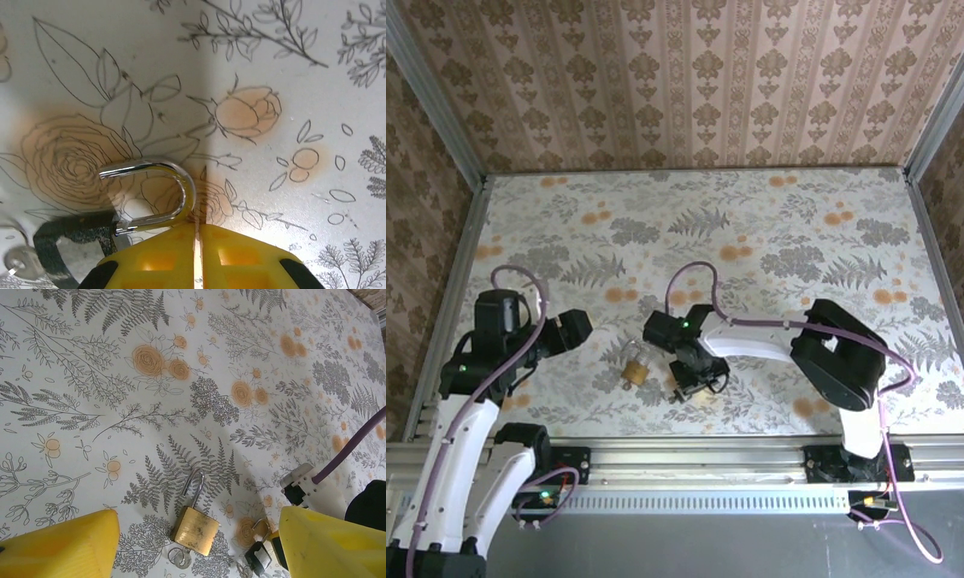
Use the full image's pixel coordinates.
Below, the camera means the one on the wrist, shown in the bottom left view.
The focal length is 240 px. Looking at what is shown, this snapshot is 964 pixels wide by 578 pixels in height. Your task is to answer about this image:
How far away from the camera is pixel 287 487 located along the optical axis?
26.2 centimetres

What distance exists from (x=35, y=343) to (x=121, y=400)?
0.093 m

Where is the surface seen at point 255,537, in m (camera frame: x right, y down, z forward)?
(0.083, 0.141, 0.318)

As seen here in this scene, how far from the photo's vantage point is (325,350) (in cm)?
51.4

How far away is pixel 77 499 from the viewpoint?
0.704ft

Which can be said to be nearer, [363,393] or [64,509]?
[64,509]

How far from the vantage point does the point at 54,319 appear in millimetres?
231

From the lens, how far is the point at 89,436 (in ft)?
0.754

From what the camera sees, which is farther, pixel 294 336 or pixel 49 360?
pixel 294 336

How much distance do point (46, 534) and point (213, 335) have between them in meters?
0.331

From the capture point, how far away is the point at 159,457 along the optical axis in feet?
0.868

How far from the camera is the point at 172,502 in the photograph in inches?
10.37

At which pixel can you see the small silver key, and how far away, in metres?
(179, 557), 0.257 metres

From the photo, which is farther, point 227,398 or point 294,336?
point 294,336

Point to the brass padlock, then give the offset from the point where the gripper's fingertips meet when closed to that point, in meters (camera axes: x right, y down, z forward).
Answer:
[193, 529], offset (-0.003, 0.070, 0.159)

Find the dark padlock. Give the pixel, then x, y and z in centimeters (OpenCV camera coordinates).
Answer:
[261,553], at (8.5, 15.4, 30.0)

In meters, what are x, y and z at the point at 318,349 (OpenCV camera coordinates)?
(0.266, -0.182, 0.501)

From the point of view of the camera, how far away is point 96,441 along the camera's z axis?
0.232 meters

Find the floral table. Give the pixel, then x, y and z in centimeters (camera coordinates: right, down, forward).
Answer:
(91,361), at (-10.9, -7.5, 24.3)

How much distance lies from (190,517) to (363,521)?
156 mm
